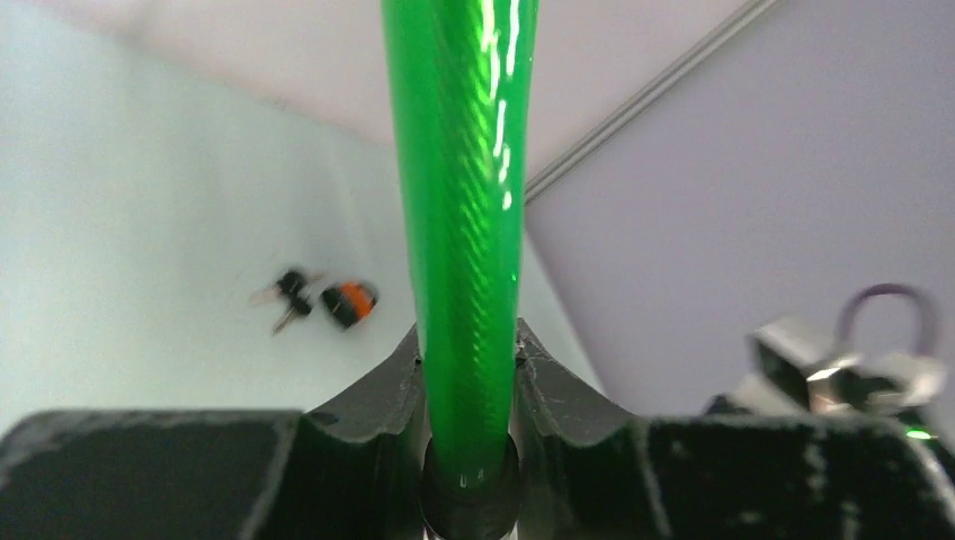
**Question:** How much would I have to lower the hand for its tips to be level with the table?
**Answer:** Approx. 0.291 m

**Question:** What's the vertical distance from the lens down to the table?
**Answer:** Approx. 0.373 m

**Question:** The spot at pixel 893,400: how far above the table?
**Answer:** Approx. 0.369 m

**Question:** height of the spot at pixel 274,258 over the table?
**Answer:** Approx. 0.000 m

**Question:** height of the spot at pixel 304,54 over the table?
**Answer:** Approx. 0.077 m

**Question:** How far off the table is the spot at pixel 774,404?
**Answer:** Approx. 0.321 m

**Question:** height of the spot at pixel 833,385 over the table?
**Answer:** Approx. 0.353 m

